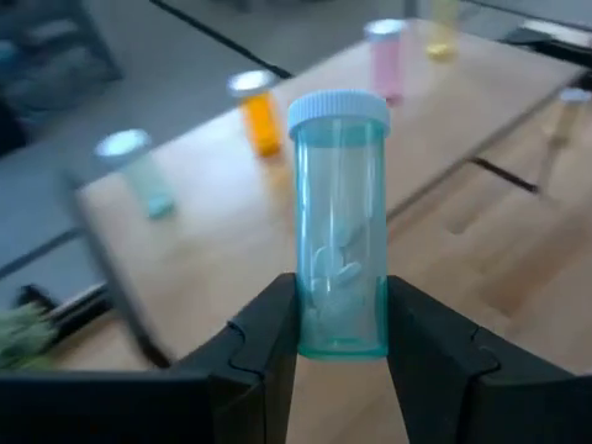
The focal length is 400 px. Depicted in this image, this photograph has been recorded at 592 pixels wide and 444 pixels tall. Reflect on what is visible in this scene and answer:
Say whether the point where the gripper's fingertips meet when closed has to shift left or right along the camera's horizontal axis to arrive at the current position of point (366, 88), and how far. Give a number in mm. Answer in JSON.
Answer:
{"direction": "right", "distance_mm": 52}

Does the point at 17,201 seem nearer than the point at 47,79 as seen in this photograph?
Yes

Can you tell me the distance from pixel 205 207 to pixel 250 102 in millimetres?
83

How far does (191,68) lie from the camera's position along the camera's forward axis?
2.742m

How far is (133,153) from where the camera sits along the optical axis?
25.4 cm

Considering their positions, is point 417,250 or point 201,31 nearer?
point 417,250

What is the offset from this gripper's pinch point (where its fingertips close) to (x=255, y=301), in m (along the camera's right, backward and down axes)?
(-0.022, 0.023, -0.003)

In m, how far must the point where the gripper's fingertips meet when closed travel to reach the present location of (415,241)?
0.335

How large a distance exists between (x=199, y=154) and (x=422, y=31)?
0.897 feet

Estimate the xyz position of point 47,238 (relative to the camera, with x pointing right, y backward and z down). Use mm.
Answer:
(-1122, -1831, 75)

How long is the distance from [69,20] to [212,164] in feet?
9.919

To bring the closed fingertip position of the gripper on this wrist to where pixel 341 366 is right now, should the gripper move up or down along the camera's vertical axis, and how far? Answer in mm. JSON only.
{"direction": "down", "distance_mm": 108}

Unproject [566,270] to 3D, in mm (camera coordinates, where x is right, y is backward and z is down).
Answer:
(259, -370, 47)

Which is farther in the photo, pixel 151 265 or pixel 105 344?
pixel 105 344

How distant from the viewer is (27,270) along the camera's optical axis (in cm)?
171.2

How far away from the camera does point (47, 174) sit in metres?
2.179

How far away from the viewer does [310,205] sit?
101 mm

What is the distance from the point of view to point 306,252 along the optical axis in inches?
3.95

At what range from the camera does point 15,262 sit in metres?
1.770

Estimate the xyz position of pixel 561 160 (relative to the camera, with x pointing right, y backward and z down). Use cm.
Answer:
(31.9, -46.6, -7.3)

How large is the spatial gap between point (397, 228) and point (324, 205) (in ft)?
1.171

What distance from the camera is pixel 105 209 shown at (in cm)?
31.3

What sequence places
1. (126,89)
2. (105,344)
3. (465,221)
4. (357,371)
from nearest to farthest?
1. (357,371)
2. (105,344)
3. (465,221)
4. (126,89)

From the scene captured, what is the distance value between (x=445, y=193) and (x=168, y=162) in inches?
12.17

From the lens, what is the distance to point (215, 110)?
91.67 inches

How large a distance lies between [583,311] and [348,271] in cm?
35.2

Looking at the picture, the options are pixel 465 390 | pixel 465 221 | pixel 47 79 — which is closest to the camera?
pixel 465 390
